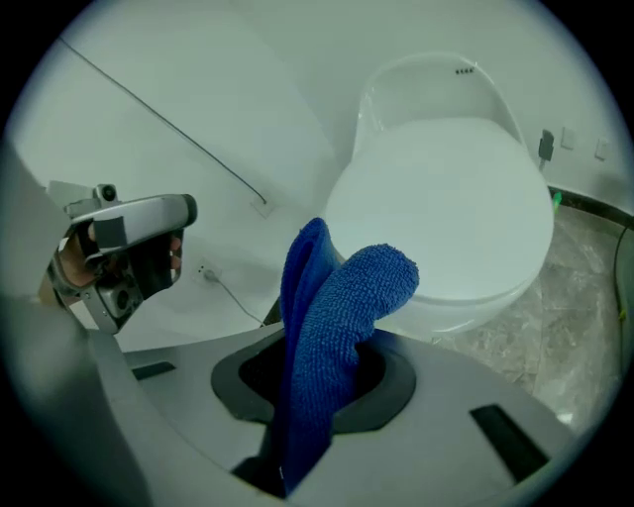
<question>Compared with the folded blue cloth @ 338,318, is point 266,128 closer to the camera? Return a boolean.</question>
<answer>false</answer>
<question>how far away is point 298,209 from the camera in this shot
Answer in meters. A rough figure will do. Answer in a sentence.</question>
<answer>The camera is separated from point 298,209 by 0.73 m.</answer>
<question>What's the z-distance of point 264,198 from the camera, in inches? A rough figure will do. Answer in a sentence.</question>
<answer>In this image, the depth of point 264,198 is roughly 23 in.</answer>
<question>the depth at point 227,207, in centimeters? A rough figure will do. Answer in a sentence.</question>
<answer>In this image, the depth of point 227,207 is roughly 48 cm.</answer>
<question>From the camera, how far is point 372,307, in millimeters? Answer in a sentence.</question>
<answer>Point 372,307 sits 71 mm from the camera.</answer>
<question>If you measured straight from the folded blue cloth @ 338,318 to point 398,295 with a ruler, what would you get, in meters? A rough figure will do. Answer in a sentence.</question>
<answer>Measured in 3D, the distance from the folded blue cloth @ 338,318 to point 398,295 is 0.04 m.</answer>
